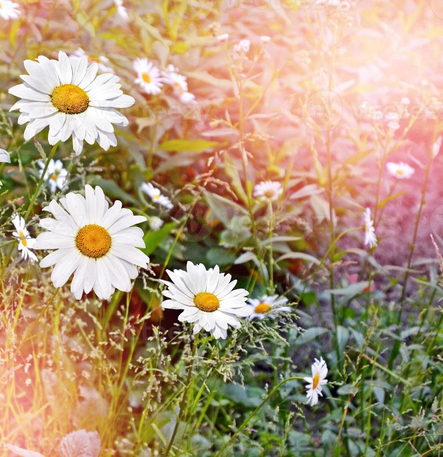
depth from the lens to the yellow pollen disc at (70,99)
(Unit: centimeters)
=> The yellow pollen disc at (70,99) sits about 42.1 centimeters away.
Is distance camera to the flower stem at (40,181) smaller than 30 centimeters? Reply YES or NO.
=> NO.
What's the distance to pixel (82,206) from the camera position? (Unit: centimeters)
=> The depth is 41.2 centimeters.
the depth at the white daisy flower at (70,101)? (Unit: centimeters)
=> It's about 42.1 centimeters away.
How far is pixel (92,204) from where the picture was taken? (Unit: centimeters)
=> Maybe 41.2 centimeters.
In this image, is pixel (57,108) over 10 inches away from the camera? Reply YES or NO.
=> YES.
